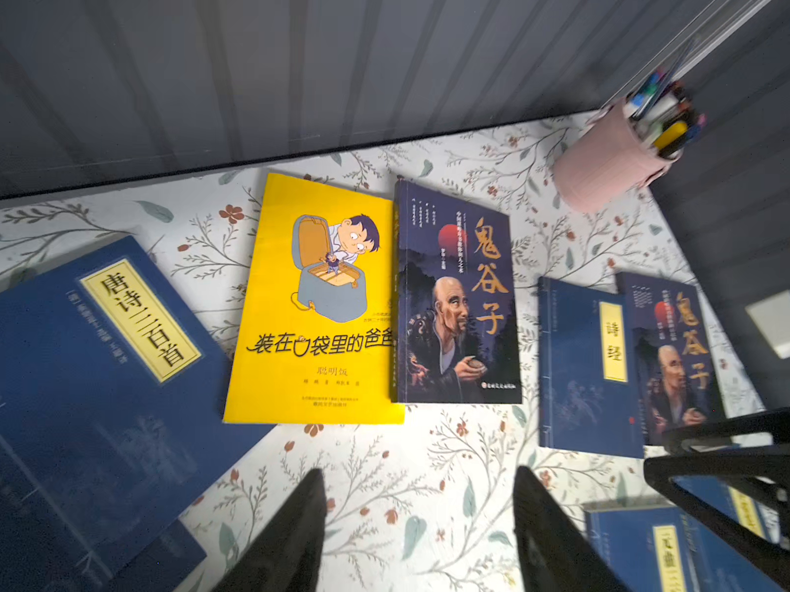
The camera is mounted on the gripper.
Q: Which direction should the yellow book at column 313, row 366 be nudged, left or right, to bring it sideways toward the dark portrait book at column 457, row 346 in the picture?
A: right
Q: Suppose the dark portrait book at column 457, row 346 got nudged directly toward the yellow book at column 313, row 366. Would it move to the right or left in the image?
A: left
